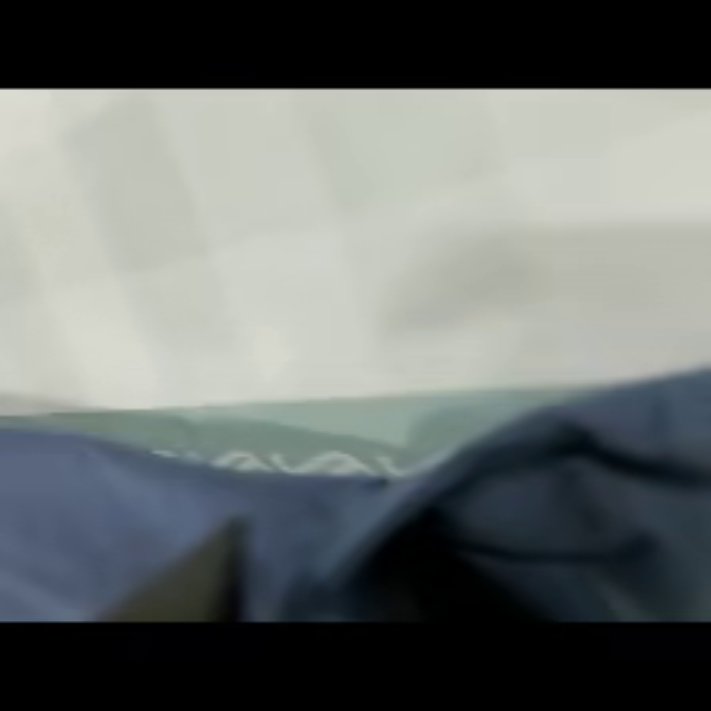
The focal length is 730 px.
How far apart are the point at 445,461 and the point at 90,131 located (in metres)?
0.128

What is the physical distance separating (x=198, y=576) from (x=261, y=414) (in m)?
0.065

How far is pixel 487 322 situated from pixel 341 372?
0.043 m

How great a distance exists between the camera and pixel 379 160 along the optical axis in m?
0.148

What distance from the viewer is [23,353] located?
0.899 ft

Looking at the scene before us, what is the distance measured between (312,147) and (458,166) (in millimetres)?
34

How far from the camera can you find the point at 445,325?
6.16 inches

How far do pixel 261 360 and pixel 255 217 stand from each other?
4.0cm

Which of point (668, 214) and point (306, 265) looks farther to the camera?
point (306, 265)

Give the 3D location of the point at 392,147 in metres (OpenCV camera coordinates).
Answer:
(0.017, -0.049, 0.145)

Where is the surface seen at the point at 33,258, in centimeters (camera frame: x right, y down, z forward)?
(-9.1, -4.5, 24.1)

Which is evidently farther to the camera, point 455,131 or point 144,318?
point 144,318

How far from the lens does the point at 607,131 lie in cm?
12.1

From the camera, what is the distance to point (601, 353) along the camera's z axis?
138mm

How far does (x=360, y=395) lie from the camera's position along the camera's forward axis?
0.181 metres

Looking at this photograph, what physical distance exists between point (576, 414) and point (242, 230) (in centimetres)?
9.0

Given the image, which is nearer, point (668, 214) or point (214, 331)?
point (668, 214)

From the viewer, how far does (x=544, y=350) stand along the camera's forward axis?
0.145 m

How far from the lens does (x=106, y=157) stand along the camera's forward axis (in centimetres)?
19.7

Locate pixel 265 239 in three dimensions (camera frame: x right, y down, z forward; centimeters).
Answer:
(-1.1, -3.8, 17.7)

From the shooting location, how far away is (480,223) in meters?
0.141
